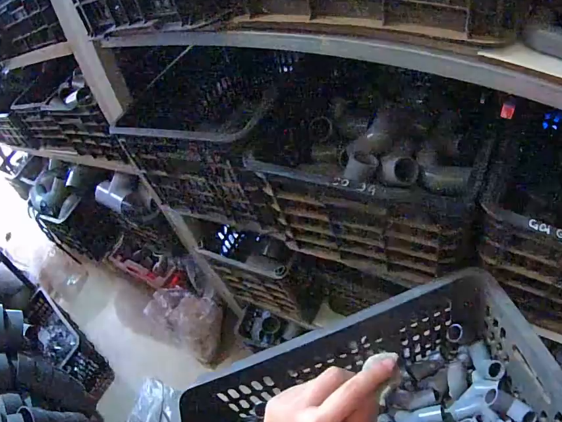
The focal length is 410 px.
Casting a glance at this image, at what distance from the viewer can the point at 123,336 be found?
1465 mm

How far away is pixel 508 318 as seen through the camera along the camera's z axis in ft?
1.374

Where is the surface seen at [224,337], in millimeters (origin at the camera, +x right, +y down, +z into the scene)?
(-188, 384, 1223)

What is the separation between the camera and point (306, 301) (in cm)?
96.6

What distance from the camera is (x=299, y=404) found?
299 millimetres

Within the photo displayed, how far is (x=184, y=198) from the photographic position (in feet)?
2.486

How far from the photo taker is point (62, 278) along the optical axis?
1.667 meters

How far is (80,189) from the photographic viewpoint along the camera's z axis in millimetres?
1083

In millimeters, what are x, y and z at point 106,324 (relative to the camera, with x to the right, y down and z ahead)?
(-743, 424, 1517)

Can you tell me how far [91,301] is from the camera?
5.252ft

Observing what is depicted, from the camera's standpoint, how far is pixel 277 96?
646 mm
